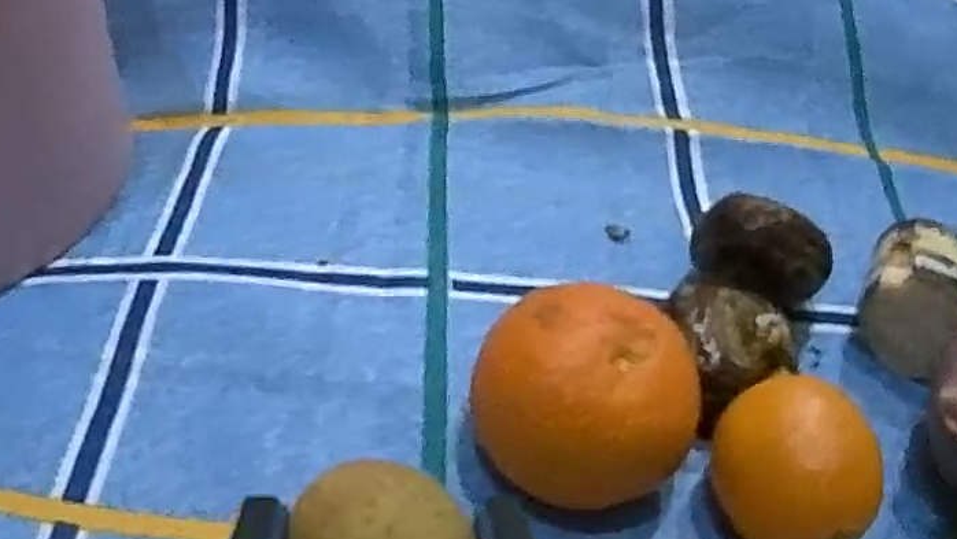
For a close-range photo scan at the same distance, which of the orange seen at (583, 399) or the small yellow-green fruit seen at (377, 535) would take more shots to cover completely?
the orange
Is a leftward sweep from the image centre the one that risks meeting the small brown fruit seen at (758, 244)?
no
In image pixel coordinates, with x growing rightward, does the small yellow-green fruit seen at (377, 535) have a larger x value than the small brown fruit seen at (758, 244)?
no
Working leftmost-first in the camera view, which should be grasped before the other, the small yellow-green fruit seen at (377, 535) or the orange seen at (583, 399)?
the small yellow-green fruit
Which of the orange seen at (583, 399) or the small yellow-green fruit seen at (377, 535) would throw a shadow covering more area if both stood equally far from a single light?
the orange
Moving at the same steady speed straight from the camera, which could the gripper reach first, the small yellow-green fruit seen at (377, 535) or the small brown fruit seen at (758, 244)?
the small yellow-green fruit
